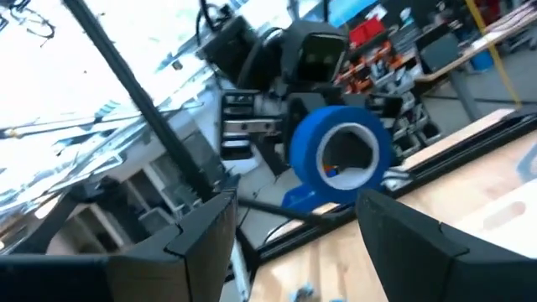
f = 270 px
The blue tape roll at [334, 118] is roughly 6.5 cm across.
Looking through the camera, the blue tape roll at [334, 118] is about 16.2 cm away.
